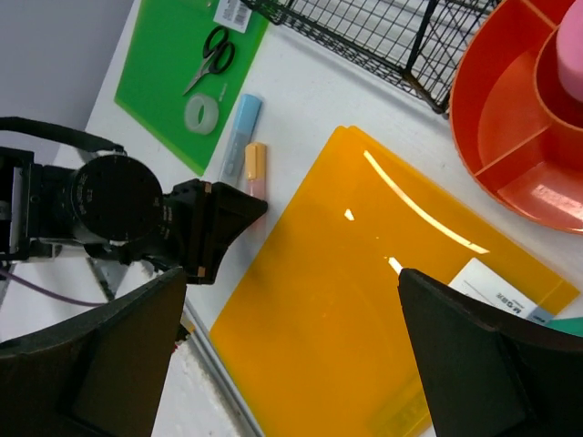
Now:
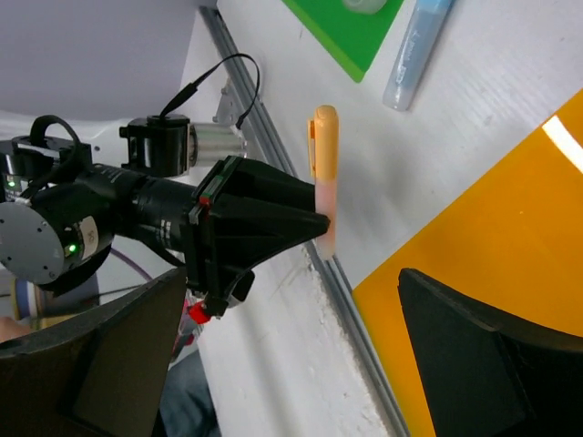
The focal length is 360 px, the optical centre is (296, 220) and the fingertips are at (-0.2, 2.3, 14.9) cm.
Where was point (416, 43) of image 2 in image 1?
[237, 149]
